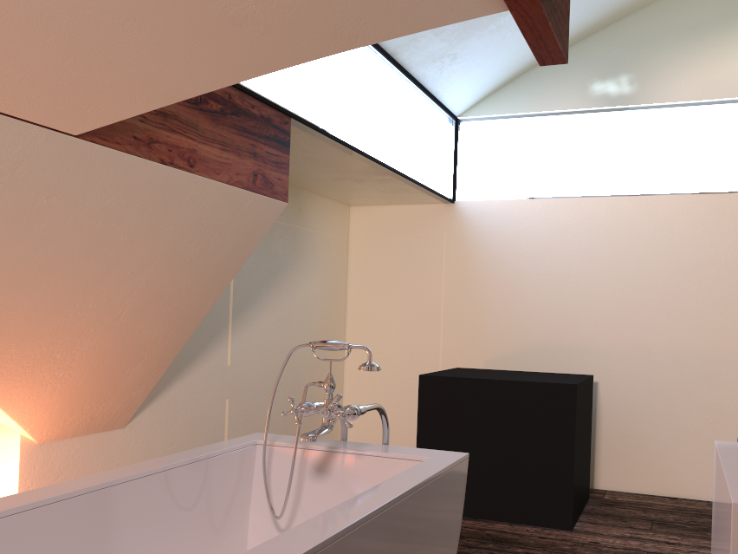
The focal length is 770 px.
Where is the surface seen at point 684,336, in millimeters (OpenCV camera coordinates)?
(1995, 378, 4824)

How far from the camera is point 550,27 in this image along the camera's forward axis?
2513mm

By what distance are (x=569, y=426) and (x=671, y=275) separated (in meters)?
1.48

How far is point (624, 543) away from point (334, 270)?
8.83ft

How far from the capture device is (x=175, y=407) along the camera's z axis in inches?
150

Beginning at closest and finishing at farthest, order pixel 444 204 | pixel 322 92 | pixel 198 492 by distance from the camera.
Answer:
pixel 198 492
pixel 322 92
pixel 444 204

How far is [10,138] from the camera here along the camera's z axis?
1935 mm

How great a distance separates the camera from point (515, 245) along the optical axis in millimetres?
5271

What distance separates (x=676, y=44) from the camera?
502 cm

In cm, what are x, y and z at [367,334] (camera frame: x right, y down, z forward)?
(-1, 42, 564)

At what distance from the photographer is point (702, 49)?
4.95 meters

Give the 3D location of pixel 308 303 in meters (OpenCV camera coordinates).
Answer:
(-0.40, 0.18, 5.15)

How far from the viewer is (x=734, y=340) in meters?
4.72

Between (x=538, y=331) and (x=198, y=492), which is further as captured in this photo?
(x=538, y=331)

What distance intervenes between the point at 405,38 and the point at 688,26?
6.68 feet

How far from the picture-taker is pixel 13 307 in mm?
2349

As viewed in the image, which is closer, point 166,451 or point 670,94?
point 166,451

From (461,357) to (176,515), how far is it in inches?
133

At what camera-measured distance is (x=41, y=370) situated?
268 centimetres

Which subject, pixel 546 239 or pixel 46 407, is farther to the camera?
pixel 546 239

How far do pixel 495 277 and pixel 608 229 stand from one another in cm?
81

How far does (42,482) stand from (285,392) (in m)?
1.99

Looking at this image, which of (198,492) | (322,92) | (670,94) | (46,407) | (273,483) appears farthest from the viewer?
(670,94)
